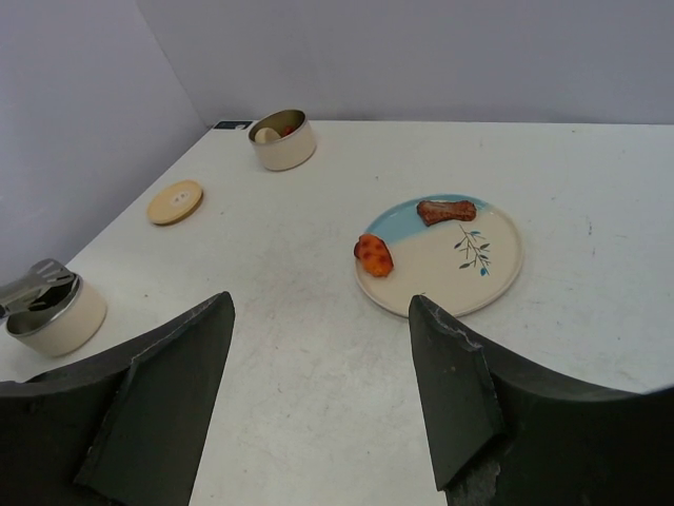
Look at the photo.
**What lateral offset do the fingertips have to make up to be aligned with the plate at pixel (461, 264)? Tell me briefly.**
Just about 15.5 centimetres right.

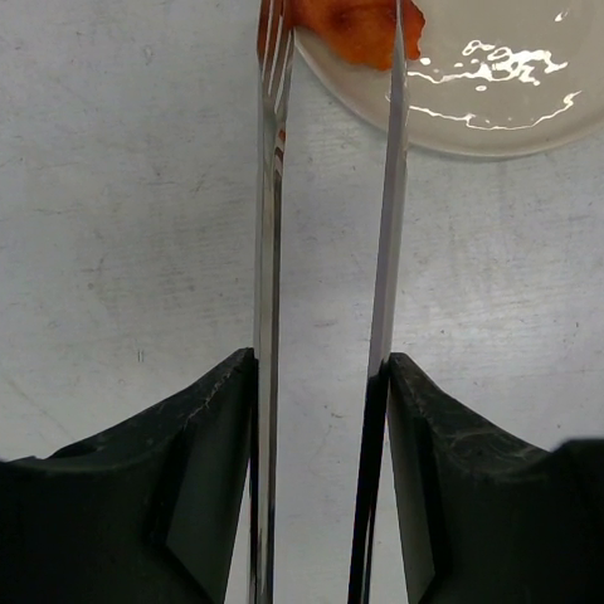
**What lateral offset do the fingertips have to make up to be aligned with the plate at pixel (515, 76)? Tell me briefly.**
Just about 8.5 centimetres right.

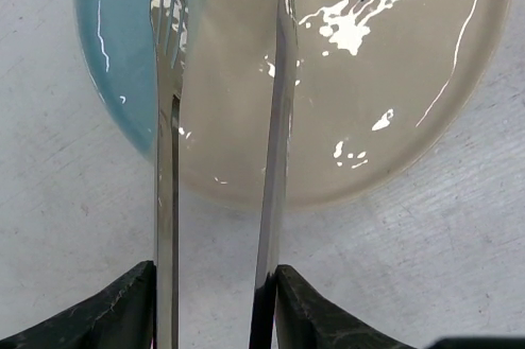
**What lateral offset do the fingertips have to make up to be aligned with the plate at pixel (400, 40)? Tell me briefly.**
Just about 8.6 centimetres right.

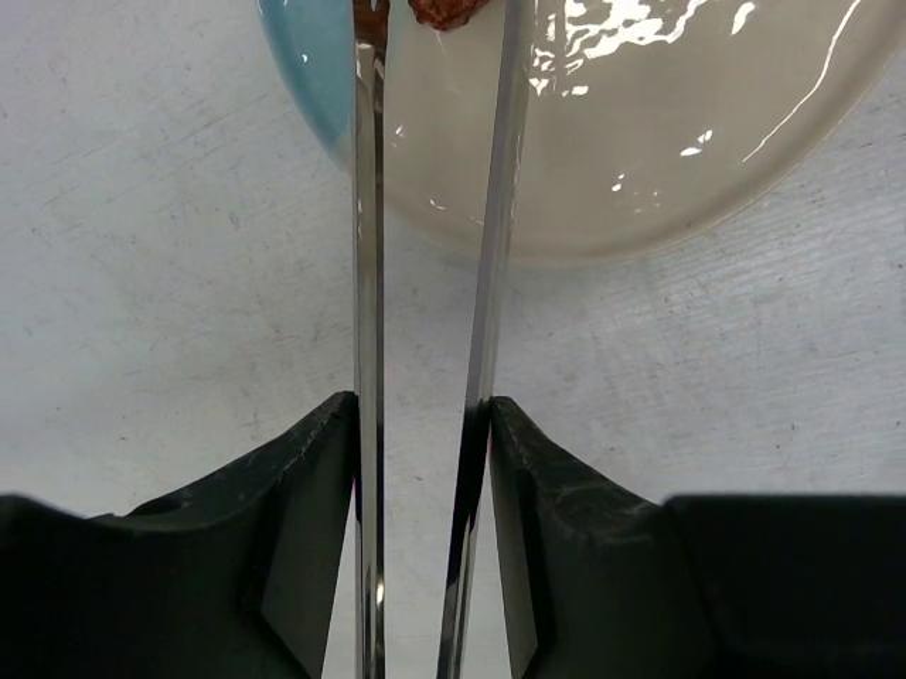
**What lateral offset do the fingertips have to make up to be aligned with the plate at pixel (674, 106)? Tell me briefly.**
Just about 8.1 centimetres right.

